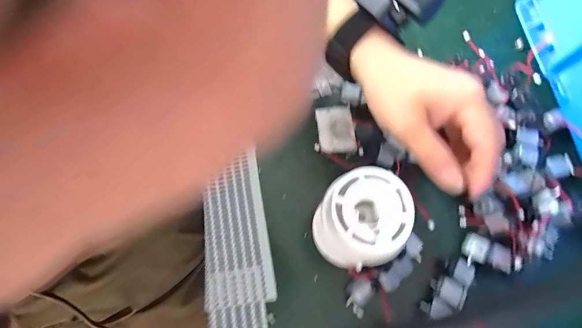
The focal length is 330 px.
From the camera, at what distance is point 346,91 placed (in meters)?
0.332

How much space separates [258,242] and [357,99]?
16.9 centimetres

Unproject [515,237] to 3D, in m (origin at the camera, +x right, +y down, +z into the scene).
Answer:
(0.187, 0.061, 0.272)

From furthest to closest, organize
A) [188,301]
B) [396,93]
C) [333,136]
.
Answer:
[188,301] → [333,136] → [396,93]

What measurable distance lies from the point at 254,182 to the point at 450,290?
0.188 metres

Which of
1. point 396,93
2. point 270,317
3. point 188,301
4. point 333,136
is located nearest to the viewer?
point 396,93

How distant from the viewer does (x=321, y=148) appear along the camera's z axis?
31.8cm

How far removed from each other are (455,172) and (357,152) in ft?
0.374

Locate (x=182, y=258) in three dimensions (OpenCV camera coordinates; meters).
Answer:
(-0.121, 0.106, 0.366)

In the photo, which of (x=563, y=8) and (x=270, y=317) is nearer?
(x=270, y=317)

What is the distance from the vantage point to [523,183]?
27.9 cm

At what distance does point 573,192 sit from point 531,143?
5.6cm

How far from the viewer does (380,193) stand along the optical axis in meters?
0.224

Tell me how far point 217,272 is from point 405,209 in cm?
16.0

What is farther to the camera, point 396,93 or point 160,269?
point 160,269

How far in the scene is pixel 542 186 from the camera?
0.279 m

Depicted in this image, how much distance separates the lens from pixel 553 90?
12.79 inches

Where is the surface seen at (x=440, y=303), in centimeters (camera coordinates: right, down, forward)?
(12.0, 11.2, 26.2)

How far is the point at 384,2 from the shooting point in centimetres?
21.8

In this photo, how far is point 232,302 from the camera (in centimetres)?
26.7

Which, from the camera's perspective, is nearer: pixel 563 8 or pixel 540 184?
pixel 540 184

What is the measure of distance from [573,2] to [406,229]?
298mm

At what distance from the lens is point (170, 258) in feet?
1.156
